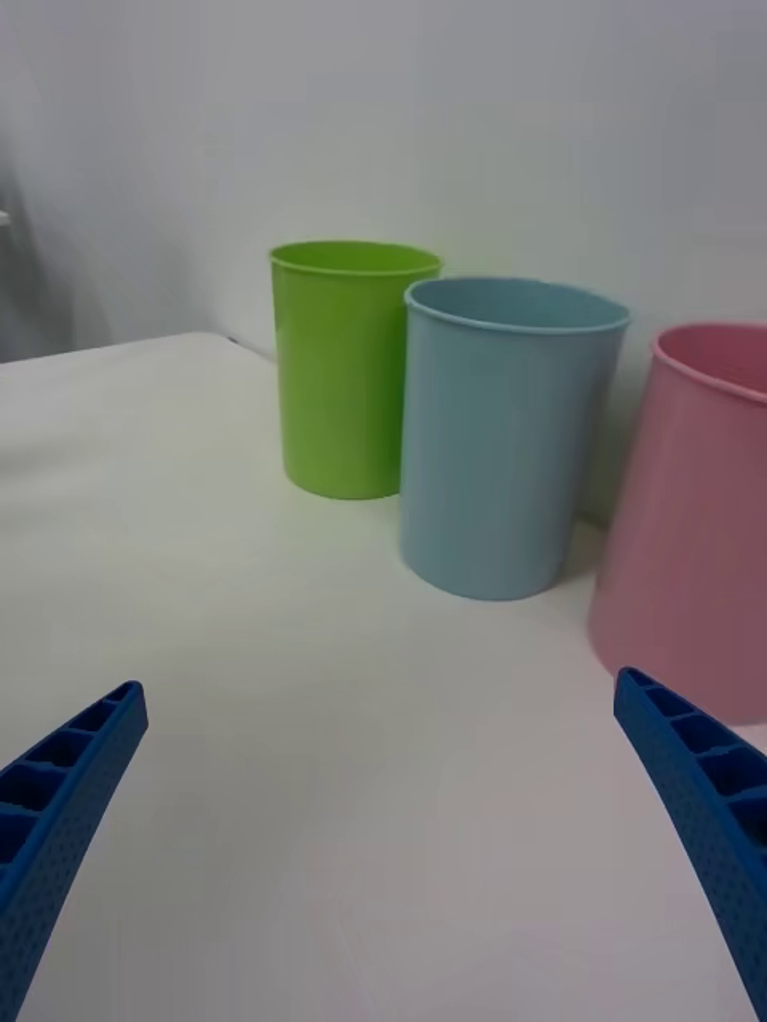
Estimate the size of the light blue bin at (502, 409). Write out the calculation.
Real span ~ 26.4 cm
Edges: (510, 598), (518, 280)
Span in the image = sqrt((518 - 510)**2 + (598 - 280)**2) = 318 px
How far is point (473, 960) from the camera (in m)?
0.285
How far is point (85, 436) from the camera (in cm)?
73.3
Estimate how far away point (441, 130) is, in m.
0.596
